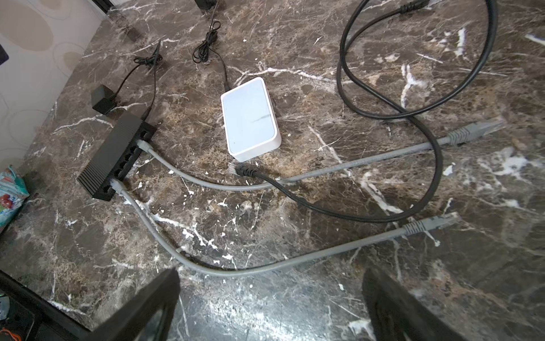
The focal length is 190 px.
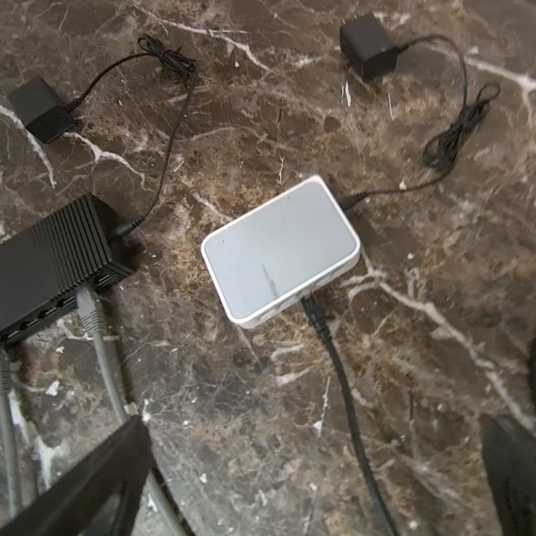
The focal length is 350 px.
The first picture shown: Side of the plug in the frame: left.
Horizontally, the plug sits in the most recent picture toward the right.
